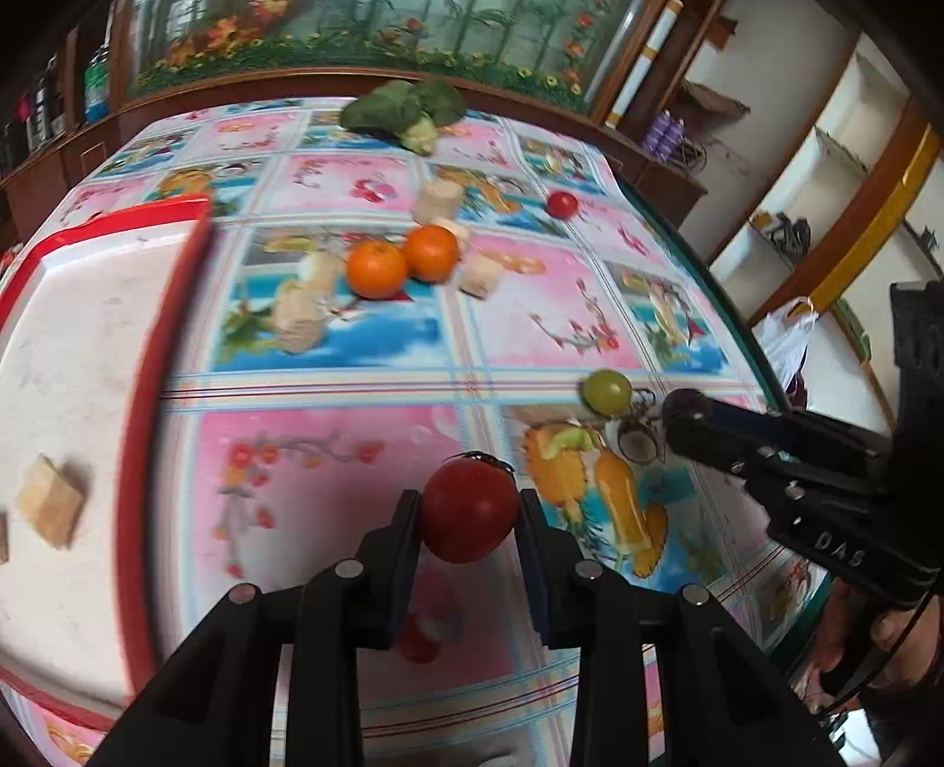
If this scene were split into depth-ordered layers for compositing, would the layer for the green fruit @ [605, 390] sit below the layer for the red fruit @ [470, 499]? yes
A helper must lay a rope straight from the camera to one object. Which requires the shortest rope, the red fruit @ [470, 499] or the green fruit @ [605, 390]? the red fruit
